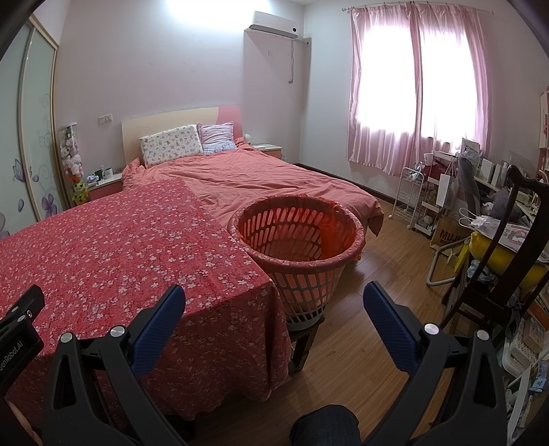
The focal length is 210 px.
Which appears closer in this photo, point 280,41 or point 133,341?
point 133,341

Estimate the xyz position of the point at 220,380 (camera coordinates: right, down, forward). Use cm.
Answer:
(-10.5, 30.5, 32.4)

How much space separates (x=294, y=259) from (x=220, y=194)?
0.74m

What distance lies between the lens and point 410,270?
4.182 ft

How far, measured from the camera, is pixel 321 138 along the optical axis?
2882mm

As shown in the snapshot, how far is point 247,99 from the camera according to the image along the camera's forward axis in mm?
2451

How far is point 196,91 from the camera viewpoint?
80.18 inches

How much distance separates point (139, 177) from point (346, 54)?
281.3 centimetres

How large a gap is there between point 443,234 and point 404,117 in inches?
50.20

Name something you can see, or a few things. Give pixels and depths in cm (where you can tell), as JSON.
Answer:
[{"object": "red floral cloth", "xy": [112, 248], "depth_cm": 30.8}, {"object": "dark wooden chair", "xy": [512, 248]}, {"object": "orange slatted plastic basket", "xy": [297, 237], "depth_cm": 56.7}, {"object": "bed", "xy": [262, 178], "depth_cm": 144.7}]

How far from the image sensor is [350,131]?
239.9 cm

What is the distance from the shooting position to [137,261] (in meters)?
0.28

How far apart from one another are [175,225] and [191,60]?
2.48 meters

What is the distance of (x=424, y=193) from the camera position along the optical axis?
1663 mm

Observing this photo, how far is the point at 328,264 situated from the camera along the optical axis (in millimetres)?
314

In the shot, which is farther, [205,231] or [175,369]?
[205,231]

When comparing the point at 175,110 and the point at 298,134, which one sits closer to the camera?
the point at 175,110

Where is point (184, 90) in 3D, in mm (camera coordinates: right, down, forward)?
(-1024, -1511, 1951)
